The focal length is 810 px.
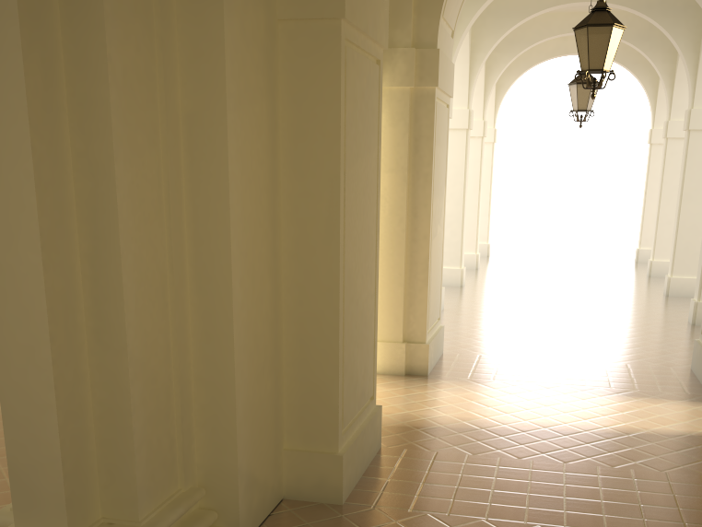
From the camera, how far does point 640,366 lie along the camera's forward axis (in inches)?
445

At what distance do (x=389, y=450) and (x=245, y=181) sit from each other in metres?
3.31

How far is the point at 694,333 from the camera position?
13.9 m

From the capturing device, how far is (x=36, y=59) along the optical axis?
4301 mm

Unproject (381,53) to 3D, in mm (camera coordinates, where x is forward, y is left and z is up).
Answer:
(7232, -264, 1731)

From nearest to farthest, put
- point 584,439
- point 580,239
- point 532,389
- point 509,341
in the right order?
point 584,439 → point 532,389 → point 509,341 → point 580,239

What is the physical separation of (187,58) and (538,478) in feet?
14.4

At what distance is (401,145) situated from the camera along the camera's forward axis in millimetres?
10337

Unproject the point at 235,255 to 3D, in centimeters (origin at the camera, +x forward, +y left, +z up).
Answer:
(530, 74, 4)

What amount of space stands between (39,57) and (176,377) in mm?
1989

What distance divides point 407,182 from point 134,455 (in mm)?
6418

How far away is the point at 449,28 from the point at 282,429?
6709 millimetres

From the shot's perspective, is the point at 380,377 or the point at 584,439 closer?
the point at 584,439

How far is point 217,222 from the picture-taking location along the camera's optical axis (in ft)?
17.2

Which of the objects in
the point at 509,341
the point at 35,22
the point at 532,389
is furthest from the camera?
the point at 509,341

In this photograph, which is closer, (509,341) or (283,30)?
(283,30)

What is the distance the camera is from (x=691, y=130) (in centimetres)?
1798

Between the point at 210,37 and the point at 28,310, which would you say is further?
the point at 210,37

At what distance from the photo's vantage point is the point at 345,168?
6.17 meters

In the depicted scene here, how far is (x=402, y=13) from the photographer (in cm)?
1019

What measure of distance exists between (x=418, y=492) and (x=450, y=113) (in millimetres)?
10256

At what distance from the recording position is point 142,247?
4806mm

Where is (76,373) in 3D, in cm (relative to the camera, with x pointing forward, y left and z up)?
(457, 156, -62)
